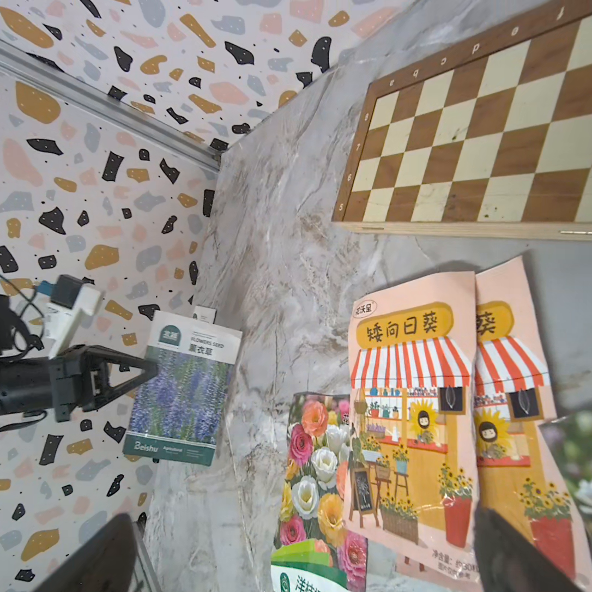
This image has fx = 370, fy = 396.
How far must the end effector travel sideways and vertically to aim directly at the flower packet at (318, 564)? 0.4in to the right / 8.5in down
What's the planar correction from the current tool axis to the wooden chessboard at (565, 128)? 5.1in to the right / 3.4in up
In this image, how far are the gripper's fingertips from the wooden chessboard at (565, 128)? 8.4in
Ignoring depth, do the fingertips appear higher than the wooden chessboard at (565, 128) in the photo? no
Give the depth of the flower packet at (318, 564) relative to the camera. 12.0in
